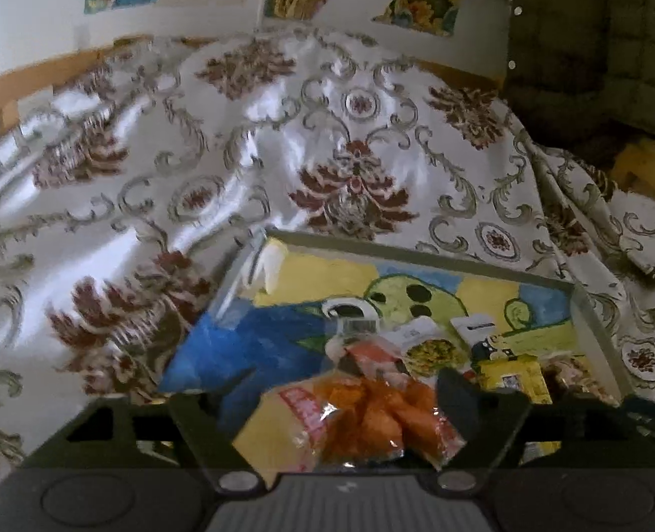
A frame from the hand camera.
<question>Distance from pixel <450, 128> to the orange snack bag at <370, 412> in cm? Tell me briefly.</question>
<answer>About 51.4 centimetres, straight-line.</answer>
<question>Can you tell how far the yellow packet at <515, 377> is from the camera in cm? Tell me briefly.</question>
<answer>Somewhere near 24.1 centimetres.</answer>
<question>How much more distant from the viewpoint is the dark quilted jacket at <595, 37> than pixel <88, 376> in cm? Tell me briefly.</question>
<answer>Estimated 29.5 centimetres.</answer>
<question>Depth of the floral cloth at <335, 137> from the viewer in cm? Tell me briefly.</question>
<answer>51.2 centimetres.</answer>
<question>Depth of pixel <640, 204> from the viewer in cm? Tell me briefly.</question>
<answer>Roughly 42.1 centimetres.</answer>
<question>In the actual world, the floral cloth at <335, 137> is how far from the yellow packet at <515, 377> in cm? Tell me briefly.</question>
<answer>roughly 40.2 centimetres</answer>
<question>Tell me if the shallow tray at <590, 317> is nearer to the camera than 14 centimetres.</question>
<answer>No.</answer>
